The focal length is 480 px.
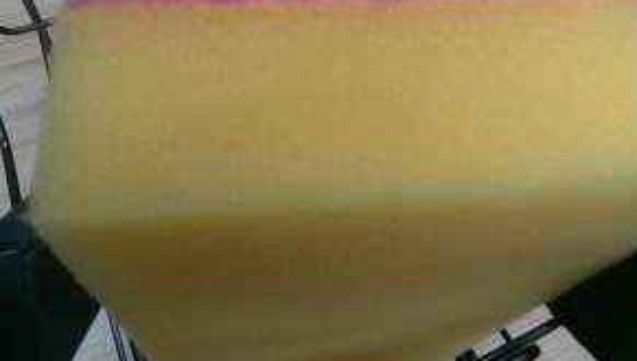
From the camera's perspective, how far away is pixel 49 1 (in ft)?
0.81

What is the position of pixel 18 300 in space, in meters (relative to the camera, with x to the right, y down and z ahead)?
(-0.042, 0.017, 0.063)

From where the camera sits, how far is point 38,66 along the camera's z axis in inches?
8.70

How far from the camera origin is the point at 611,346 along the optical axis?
0.08 meters

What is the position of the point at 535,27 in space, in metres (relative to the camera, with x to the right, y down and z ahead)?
(0.021, -0.015, 0.049)

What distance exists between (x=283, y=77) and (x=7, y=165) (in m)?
0.14

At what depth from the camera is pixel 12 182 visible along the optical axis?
14.2cm

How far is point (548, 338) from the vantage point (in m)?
0.19

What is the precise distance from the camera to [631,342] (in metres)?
0.08

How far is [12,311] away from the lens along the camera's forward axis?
2.49 inches

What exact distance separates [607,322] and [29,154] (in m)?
0.21

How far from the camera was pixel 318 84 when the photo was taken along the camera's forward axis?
0.04 metres

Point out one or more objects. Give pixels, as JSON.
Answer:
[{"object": "yellow sponge", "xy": [355, 162]}]
